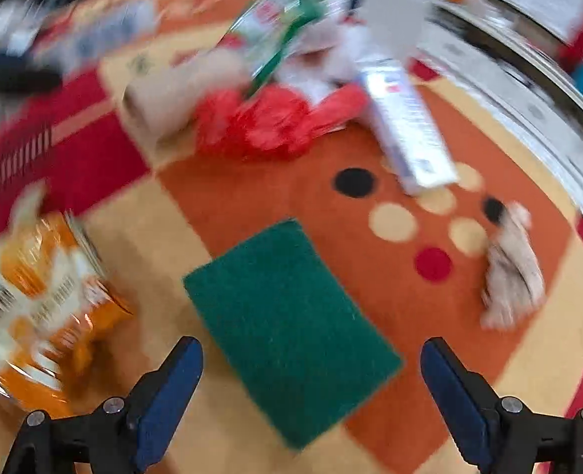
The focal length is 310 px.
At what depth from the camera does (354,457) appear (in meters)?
0.123

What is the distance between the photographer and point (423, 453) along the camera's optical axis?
0.125m

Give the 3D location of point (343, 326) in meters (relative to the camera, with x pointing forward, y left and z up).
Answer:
(0.131, -0.023, -0.040)

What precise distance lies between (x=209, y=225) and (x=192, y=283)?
2.31 inches

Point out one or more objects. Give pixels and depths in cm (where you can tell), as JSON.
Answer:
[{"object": "crumpled tissue", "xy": [510, 268], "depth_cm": 16.1}, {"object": "green scouring sponge", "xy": [292, 327], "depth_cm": 13.0}, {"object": "orange snack wrapper", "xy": [40, 298]}, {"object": "red plastic bag", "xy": [269, 124], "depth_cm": 19.2}]

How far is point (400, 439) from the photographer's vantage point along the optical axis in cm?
12.9

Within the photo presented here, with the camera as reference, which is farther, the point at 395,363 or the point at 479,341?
the point at 479,341

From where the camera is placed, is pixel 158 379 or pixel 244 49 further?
pixel 244 49

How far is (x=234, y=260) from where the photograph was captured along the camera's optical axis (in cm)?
14.2

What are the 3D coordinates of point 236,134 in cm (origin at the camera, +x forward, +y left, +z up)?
(19.2, 3.6, 6.8)

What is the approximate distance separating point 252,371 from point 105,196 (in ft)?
0.538

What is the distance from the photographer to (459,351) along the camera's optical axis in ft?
0.517

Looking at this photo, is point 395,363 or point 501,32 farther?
point 501,32

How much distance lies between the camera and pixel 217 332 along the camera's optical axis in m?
0.127

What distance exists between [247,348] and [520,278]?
0.166m

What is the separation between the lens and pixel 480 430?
0.057 m

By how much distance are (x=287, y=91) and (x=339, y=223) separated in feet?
0.325

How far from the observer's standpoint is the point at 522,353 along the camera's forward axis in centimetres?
16.0
